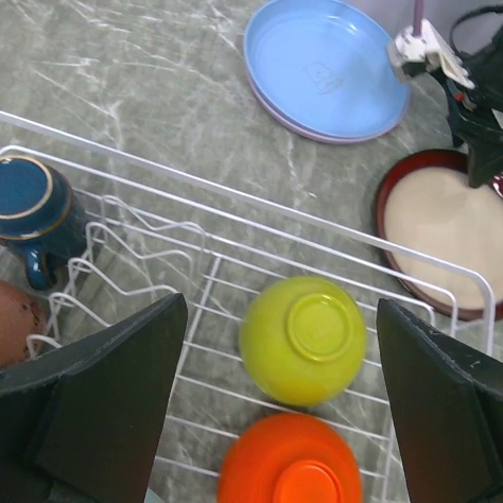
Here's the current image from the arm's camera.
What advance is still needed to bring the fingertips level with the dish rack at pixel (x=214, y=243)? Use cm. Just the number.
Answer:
19
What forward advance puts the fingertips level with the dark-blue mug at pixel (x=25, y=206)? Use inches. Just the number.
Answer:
5
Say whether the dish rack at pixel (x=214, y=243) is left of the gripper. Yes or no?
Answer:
yes
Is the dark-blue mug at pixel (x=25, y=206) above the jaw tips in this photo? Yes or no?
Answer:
yes
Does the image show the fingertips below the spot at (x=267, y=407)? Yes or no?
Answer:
no
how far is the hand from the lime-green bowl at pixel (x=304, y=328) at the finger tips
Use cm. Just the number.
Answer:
17
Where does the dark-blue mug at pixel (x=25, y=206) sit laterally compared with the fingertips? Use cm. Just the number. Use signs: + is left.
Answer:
18
